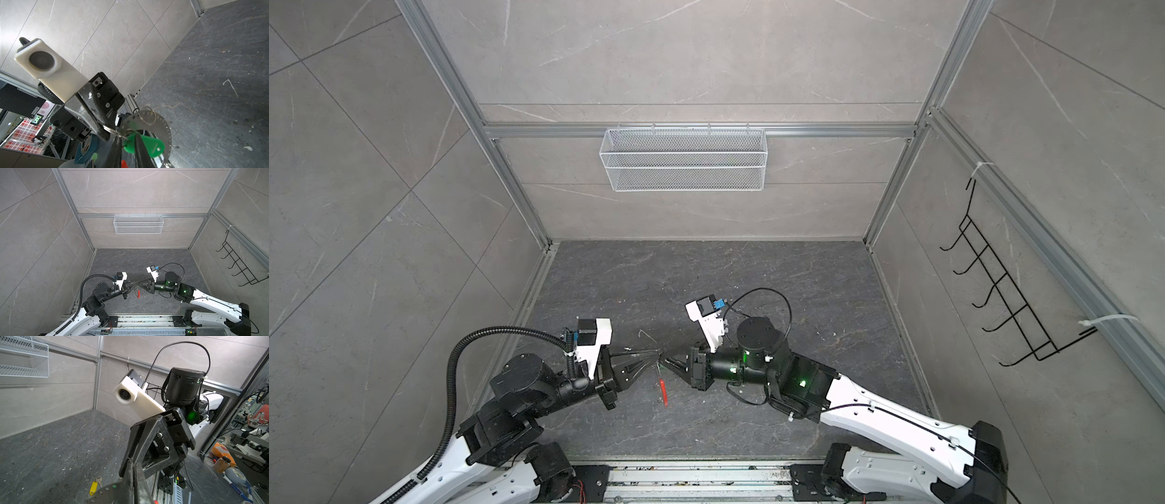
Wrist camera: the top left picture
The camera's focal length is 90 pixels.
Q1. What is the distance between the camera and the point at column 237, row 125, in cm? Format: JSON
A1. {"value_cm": 25.7}

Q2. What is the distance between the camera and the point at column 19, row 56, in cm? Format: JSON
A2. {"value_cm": 9.6}

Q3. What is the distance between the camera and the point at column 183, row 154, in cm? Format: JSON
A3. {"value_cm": 31.0}

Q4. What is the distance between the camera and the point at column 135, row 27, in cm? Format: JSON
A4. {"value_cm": 58.9}

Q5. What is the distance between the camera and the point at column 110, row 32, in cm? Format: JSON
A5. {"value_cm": 56.5}

